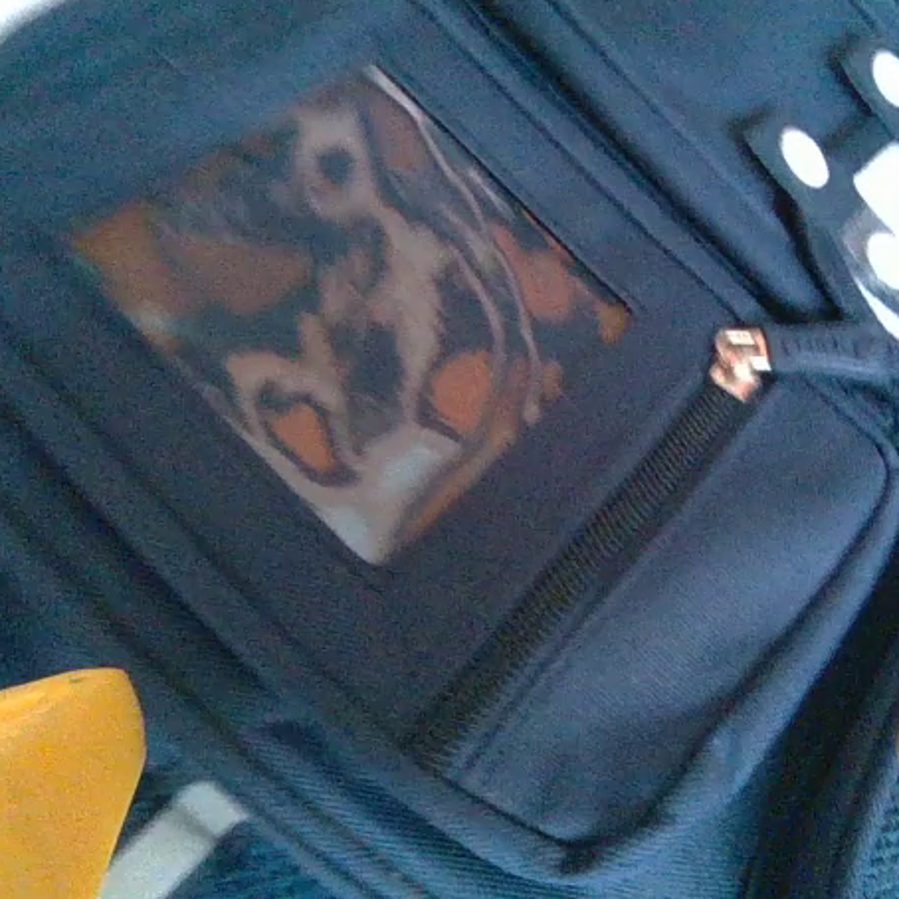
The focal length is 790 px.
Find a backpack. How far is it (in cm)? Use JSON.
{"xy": [430, 359], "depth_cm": 14.6}
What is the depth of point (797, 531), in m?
0.150
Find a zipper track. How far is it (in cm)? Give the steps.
Position in the image: (595, 557)
Endpoints: (418, 761), (730, 397)
Span in pixels = √((730 − 418)² + (761 − 397)²) = 479 px
Physical span ≈ 8.9 cm
Depth = focal length × physical span ÷ span in pixels = 790 × 8.9 ÷ 479 = 14.7 cm
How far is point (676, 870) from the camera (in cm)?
13.0
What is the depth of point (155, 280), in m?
0.134
